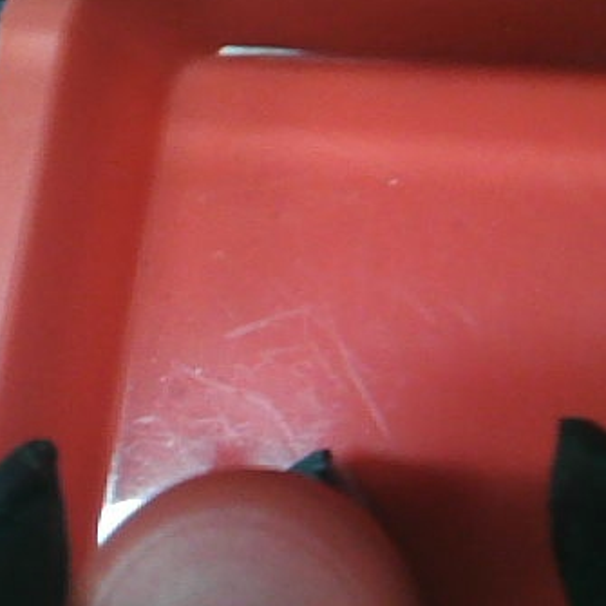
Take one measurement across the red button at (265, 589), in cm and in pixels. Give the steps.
Actual size ≈ 3.4 cm
Endpoints: (80, 589), (415, 589)
Size in the image = 415 - 80 = 335 px
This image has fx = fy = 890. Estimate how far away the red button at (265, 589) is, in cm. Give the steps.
Distance = focal length × actual size / size in the image = 890 × 3.4 / 335 = 9.0 cm
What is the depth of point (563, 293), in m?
0.17
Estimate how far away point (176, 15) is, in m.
0.17
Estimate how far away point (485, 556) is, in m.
0.16
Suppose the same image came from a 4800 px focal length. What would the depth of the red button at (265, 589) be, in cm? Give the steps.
Distance = focal length × actual size / size in the image = 4800 × 3.4 / 335 = 48.7 cm
